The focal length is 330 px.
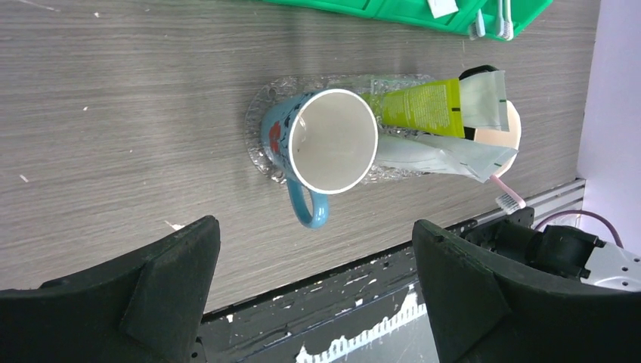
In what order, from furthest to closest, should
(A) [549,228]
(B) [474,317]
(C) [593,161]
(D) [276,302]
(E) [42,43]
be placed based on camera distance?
(C) [593,161] → (A) [549,228] → (D) [276,302] → (E) [42,43] → (B) [474,317]

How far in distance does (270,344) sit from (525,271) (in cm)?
36.8

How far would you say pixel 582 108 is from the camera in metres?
0.649

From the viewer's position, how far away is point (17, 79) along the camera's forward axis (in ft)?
0.775

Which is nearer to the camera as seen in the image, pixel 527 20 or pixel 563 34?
pixel 527 20

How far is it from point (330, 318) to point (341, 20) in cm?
36.3

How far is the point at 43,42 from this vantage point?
0.785ft

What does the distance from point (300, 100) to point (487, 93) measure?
0.497ft

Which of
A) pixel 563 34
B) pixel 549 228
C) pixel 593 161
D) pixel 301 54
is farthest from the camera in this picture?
pixel 593 161

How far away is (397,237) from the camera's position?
0.464m

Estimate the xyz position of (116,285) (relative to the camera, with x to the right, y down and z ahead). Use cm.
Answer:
(-4.6, 2.3, 7.3)

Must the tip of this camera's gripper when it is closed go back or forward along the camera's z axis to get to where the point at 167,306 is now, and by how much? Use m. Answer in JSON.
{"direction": "back", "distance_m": 0.052}

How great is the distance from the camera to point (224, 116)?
1.029 feet

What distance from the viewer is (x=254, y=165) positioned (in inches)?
13.33

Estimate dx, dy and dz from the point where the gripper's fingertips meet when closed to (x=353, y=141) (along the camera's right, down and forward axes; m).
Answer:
(0.032, -0.055, 0.140)

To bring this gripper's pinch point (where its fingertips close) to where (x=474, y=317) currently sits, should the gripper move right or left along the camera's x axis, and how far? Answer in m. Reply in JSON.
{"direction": "right", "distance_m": 0.045}

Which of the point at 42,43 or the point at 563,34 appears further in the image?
the point at 563,34

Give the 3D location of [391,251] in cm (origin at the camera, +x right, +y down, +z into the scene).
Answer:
(10.2, 9.7, 46.7)

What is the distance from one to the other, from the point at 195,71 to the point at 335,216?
22.2 centimetres

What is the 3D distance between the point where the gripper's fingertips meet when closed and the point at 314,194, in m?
0.125

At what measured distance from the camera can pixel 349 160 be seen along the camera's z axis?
0.288m

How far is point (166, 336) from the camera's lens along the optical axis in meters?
0.097

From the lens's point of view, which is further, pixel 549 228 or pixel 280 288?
pixel 549 228

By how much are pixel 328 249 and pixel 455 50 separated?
31.9 cm

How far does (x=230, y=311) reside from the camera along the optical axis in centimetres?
36.1

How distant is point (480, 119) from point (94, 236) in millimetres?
347

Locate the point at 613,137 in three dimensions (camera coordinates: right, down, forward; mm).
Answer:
(586, -93, 646)
